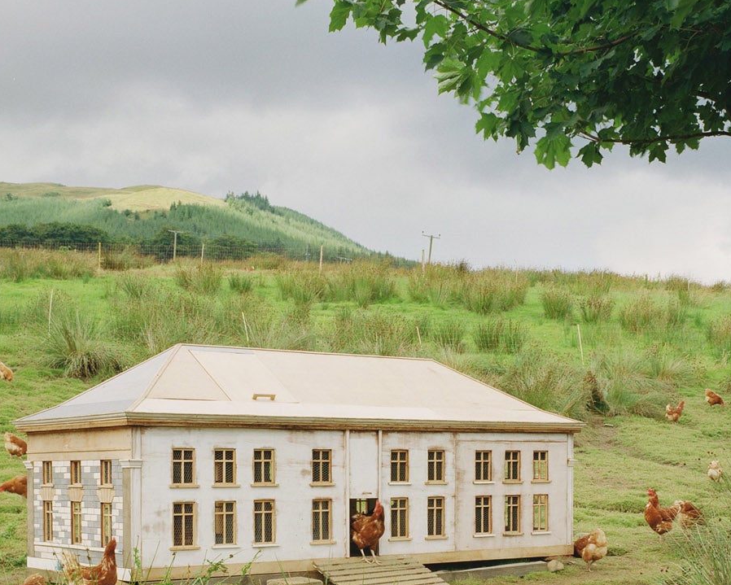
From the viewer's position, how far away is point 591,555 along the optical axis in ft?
38.4

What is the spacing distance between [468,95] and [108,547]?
5.04 metres

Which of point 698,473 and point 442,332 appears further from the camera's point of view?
point 442,332

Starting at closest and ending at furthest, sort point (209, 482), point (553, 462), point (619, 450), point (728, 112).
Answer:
point (728, 112)
point (209, 482)
point (553, 462)
point (619, 450)

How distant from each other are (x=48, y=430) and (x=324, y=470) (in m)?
2.93

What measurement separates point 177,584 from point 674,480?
10.3m

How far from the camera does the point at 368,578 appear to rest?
9534mm

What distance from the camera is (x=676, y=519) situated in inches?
492

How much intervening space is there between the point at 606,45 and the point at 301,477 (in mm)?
5620

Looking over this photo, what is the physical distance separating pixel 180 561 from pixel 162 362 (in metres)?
2.24

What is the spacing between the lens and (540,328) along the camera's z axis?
2496cm

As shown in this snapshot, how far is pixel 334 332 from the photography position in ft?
68.4

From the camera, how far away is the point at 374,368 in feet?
38.9

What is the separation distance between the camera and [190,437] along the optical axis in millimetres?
8934

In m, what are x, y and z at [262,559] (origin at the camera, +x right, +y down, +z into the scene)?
(-1.06, 2.75, 9.47)

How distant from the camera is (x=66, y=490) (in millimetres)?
9328

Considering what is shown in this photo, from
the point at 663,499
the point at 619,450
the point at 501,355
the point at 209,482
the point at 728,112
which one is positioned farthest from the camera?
the point at 501,355

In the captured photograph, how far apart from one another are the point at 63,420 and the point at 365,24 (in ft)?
16.6

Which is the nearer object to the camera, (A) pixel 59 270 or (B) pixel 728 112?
(B) pixel 728 112

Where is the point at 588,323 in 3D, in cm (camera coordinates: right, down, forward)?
(590, 92, 2595)

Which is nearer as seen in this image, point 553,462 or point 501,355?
point 553,462

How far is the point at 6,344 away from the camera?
19019mm

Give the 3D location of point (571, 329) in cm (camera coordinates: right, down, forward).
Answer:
(523, 105, 2487)
